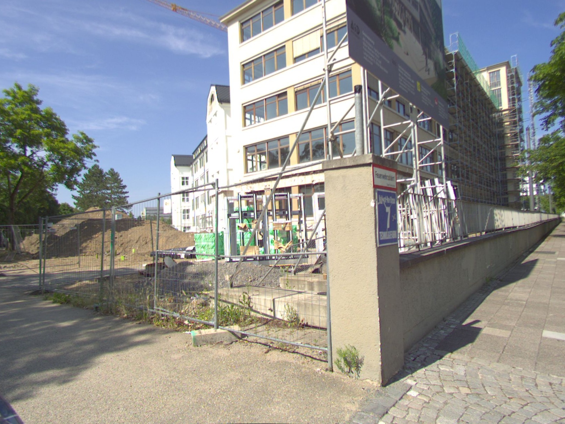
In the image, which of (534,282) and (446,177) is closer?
(534,282)

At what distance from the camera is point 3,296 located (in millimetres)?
8837

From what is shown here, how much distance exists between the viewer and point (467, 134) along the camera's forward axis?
45844 millimetres

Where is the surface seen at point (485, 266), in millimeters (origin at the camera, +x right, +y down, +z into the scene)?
(4060, 1071, 7348)

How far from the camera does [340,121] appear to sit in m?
4.95

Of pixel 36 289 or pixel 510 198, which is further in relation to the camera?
pixel 510 198

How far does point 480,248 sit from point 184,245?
16.5 metres

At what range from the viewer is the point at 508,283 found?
302 inches

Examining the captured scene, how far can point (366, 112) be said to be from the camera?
338 centimetres

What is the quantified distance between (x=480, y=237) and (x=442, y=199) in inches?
75.2

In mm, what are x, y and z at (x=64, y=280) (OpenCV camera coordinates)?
(-8065, 2457, 12538)

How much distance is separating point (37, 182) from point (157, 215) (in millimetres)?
23744

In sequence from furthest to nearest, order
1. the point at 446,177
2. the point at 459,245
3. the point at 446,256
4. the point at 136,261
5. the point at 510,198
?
1. the point at 510,198
2. the point at 446,177
3. the point at 136,261
4. the point at 459,245
5. the point at 446,256

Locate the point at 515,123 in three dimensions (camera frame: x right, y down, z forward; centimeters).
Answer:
(4277, -1584, 6769)

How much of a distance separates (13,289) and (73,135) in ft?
57.9

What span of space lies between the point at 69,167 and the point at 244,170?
14.2 m

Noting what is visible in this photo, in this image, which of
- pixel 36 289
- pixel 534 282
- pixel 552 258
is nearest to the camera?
pixel 534 282

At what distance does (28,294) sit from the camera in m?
9.22

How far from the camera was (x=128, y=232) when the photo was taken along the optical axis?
24.2 metres

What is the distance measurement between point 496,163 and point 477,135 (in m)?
14.3

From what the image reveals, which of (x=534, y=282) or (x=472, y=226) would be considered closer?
(x=472, y=226)

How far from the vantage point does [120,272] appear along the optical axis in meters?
14.1

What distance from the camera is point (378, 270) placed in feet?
26.3
